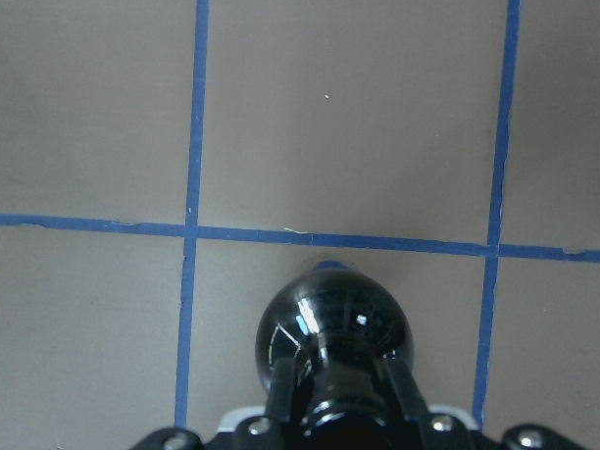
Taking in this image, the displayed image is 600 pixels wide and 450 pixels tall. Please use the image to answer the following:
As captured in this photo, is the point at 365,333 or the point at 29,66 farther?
the point at 29,66

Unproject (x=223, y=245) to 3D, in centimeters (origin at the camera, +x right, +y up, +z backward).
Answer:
(-6.3, -1.7, -37.0)

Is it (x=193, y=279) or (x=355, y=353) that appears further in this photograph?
(x=193, y=279)

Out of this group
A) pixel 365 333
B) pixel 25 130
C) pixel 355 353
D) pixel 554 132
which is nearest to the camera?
pixel 355 353

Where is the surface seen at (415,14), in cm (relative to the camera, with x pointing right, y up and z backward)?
(9.0, 16.5, -35.3)

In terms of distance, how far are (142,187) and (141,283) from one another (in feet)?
0.26

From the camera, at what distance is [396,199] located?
0.36 meters

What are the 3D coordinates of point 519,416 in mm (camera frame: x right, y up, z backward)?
(176, -154, -362)

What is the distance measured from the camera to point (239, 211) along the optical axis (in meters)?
0.37

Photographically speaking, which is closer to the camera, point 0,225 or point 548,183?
point 548,183

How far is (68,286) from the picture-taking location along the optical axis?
37.9 cm

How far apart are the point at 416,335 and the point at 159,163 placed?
25.0 cm

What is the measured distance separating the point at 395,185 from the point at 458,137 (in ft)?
0.20

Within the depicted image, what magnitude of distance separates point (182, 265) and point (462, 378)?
0.24m

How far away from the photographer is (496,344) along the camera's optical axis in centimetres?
36.1

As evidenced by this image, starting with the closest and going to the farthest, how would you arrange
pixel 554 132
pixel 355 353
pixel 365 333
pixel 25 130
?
1. pixel 355 353
2. pixel 365 333
3. pixel 554 132
4. pixel 25 130

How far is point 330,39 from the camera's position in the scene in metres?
0.36

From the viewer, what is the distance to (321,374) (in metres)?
0.15

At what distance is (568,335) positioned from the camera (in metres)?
0.36

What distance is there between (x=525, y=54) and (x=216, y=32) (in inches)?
9.62

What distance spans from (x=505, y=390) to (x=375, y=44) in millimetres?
295

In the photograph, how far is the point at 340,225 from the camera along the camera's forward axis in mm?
364

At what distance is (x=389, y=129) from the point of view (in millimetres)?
358
